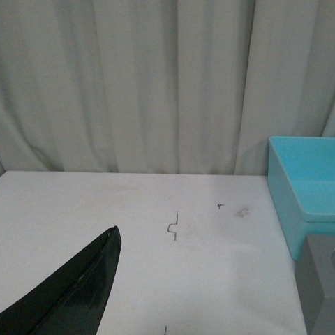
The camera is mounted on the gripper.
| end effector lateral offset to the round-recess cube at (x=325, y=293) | Right by 11 cm. |
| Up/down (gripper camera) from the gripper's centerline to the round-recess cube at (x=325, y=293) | Down. |
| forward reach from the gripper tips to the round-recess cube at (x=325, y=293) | 10 cm. |
